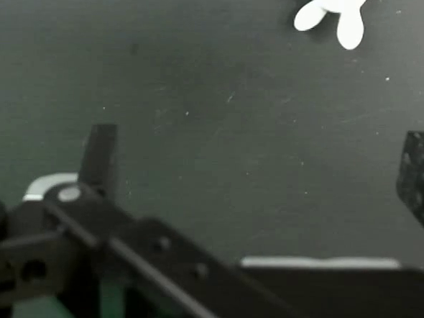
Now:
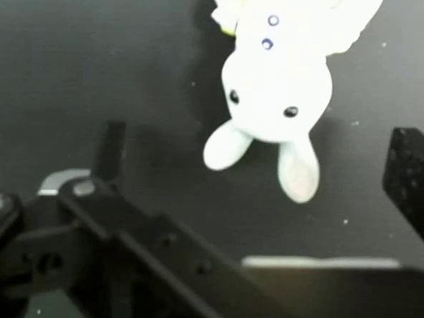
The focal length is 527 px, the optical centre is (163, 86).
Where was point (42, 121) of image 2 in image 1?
out of view
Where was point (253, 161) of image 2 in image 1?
[327, 32]
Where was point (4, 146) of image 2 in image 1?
[179, 8]
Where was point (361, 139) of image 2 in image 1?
[402, 24]
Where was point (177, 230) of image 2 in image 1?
on the gripper
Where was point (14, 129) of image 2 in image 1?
out of view
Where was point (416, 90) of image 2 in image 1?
out of view
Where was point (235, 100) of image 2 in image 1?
out of view
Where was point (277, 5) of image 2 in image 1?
out of view
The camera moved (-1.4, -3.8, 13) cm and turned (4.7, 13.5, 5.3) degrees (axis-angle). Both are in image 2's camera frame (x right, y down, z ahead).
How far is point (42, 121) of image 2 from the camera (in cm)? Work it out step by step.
Match in image 1: out of view, so can't triangulate
Estimated depth ≈ 17.7 cm
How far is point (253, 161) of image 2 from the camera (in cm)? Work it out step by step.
Match in image 1: (327, 32)
Lens distortion: small
With the camera's turn undone = (327, 32) rotated by (-4.7, -13.5, -5.3) degrees = (194, 68)
Parallax in y = 68 − 161 = -93 px
Pixels from centre = 68 − 86 = -18 px
Depth = (focal length × move down − pixels from centre × move ahead) / parallax = (527 × (-3.8) − (-18) × 13) / (-93) = (-2002.6 − (-234)) / (-93) = -1768.6 / (-93) = 19.0 cm
